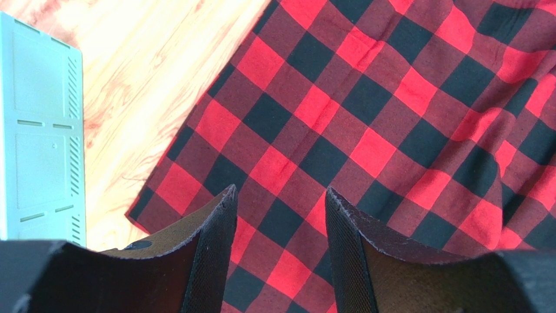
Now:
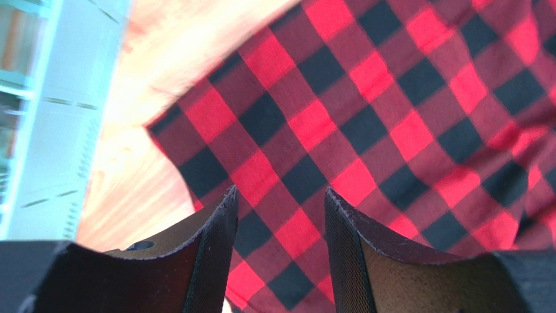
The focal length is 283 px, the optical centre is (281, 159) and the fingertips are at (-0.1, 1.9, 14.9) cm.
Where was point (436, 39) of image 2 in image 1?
[368, 55]
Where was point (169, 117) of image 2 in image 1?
[142, 198]
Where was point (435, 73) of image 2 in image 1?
[377, 87]
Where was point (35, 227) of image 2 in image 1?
out of view
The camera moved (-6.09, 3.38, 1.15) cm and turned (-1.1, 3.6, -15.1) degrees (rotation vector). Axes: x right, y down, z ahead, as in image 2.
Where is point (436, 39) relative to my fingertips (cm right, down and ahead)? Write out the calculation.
In image 1: (368, 55)
Lens distortion: small
Without the rotation = (368, 55) rotated by (1.1, -3.6, 15.1) degrees = (374, 75)
Disparity in x = 374 - 436 = -62 px
Pixels from centre = 374 - 281 = 93 px
Depth = (focal length * move right - pixels from centre * move ahead) / disparity = (283 * (-6.09) - 93 * 1.15) / (-62) = (-1723.47 - 106.95) / (-62) = -1830.42 / (-62) = 29.5 cm
Right of the camera ≈ 16.3 cm
Down from the camera ≈ -12.6 cm
From the fingertips = (right, down, depth) - fingertips = (16.3, -12.6, 29.5) - (-0.1, 1.9, 14.9) = (16.4, -14.5, 14.6) cm
Would the fingertips close on that exact spot? no
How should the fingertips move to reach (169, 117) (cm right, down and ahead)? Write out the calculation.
In image 1: (142, 198)
Lens distortion: small
Without the rotation = (142, 198) rotated by (1.1, -3.6, 15.1) degrees = (115, 153)
Disparity in x = 115 - 169 = -54 px
Pixels from centre = 115 - 281 = -166 px
Depth = (focal length * move right - pixels from centre * move ahead) / disparity = (283 * (-6.09) - (-166) * 1.15) / (-54) = (-1723.47 - (-190.9)) / (-54) = -1532.57 / (-54) = 28.4 cm
Right of the camera = (x - centre x) * depth / focal length = (169 - 281) * 28.4 / 283 = -11.2 cm
Down from the camera = (y - centre y) * depth / focal length = (117 - 159) * 28.4 / 283 = -4.2 cm
From the fingertips = (right, down, depth) - fingertips = (-11.2, -4.2, 28.4) - (-0.1, 1.9, 14.9) = (-11.1, -6.1, 13.5) cm
Would the fingertips close on that exact spot? no
